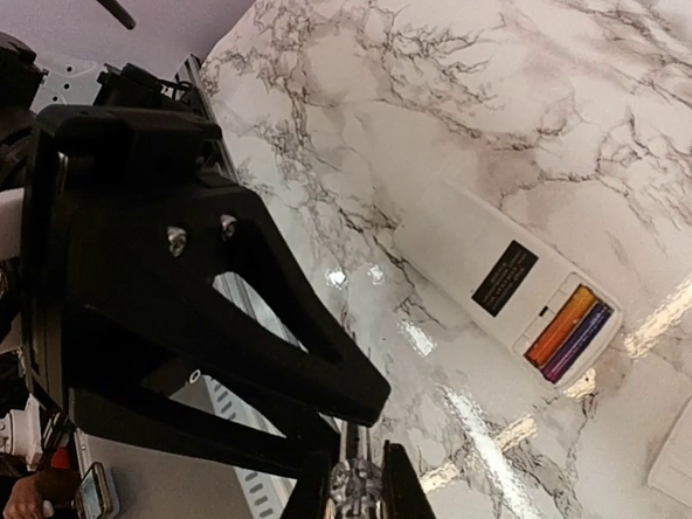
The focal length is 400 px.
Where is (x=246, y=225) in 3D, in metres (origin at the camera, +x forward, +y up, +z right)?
(0.116, 0.010, -0.029)

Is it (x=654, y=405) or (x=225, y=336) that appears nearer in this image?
(x=225, y=336)

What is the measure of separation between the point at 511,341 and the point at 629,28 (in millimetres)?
212

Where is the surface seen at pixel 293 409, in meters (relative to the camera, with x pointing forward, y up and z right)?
(0.114, -0.045, -0.015)

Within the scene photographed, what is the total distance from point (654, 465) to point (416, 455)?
131mm

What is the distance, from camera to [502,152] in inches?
8.87

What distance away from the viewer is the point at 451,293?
0.679 feet

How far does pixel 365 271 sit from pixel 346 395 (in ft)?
0.59

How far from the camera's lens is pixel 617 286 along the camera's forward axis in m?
0.17

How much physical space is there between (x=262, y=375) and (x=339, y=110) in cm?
28.2

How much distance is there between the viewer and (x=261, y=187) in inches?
14.22

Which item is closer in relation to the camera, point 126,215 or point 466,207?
point 126,215

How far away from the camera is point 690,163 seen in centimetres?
15.4

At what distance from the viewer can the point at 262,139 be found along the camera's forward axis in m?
0.38

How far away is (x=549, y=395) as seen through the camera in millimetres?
178

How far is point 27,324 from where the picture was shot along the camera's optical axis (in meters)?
0.09

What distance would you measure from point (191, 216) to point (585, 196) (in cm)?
19.2

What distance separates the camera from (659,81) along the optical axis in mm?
168

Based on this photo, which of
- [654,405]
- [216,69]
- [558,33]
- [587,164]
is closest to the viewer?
[654,405]

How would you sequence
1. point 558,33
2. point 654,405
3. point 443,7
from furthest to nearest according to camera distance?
point 443,7 → point 558,33 → point 654,405

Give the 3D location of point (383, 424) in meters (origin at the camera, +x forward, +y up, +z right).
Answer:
(0.230, -0.100, 0.023)

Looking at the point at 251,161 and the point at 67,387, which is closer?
the point at 67,387

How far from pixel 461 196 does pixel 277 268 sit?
138mm
